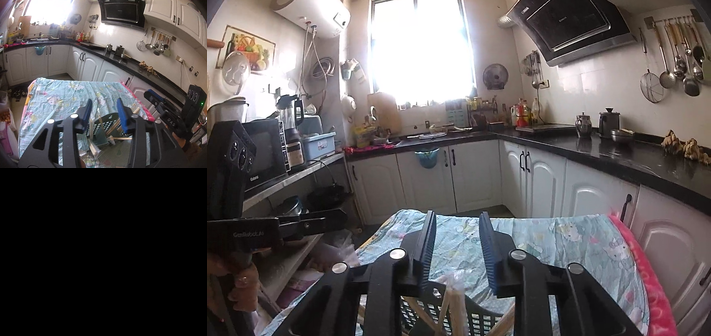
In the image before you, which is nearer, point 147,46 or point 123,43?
point 147,46

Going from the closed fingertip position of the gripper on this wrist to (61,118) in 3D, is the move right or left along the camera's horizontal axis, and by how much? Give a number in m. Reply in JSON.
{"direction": "left", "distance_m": 0.194}

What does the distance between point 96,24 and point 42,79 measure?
66.23 inches

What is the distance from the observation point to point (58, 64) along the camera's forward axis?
4.241 feet

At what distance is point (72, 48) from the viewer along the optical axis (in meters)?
1.257

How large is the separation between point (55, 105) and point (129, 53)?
126.4 centimetres

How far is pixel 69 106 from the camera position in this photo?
379 millimetres

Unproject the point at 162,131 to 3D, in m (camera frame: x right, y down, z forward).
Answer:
(0.060, 0.049, 0.052)

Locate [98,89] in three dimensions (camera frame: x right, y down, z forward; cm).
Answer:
(-3.8, 5.2, 57.8)

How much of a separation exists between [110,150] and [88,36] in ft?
6.287

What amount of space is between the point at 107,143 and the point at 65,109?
0.262m

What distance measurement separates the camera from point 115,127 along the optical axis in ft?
0.790

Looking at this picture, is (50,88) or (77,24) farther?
(77,24)

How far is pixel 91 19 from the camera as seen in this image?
4.904 ft

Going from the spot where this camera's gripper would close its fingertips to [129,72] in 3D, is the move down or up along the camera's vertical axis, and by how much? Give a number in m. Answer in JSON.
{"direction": "up", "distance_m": 0.132}

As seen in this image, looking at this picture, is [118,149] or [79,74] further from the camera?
[79,74]

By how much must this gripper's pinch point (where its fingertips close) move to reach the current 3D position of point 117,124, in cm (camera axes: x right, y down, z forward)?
(4.5, 9.8, 9.5)

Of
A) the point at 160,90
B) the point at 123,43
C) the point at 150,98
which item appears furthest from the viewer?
the point at 123,43

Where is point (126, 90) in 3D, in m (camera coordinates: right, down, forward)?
(0.200, 0.069, 0.682)

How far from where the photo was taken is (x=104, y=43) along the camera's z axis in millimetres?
1472

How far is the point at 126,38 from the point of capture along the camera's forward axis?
1184 millimetres

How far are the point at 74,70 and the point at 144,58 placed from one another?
3.976 ft

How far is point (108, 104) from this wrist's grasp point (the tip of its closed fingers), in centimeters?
36.5

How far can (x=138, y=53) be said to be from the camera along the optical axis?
1.134 meters

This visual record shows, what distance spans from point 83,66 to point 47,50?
2.246ft

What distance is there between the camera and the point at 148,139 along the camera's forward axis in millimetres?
303

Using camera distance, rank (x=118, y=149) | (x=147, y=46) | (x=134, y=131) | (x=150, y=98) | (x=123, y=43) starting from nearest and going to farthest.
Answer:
1. (x=134, y=131)
2. (x=150, y=98)
3. (x=118, y=149)
4. (x=147, y=46)
5. (x=123, y=43)
